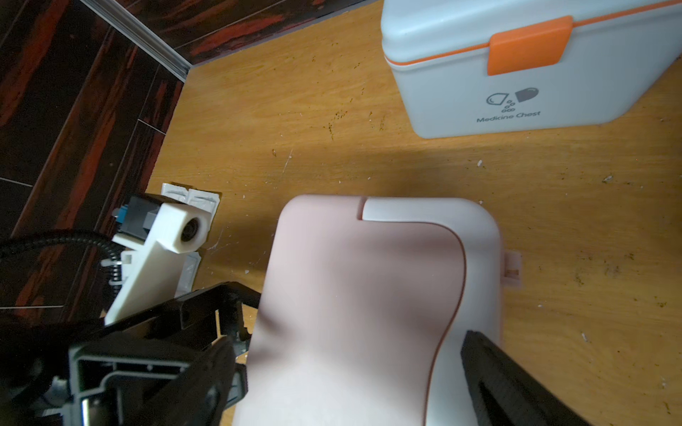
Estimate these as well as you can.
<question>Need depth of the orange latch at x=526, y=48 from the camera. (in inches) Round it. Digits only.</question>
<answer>7</answer>
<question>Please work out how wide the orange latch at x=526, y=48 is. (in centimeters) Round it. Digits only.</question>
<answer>3</answer>
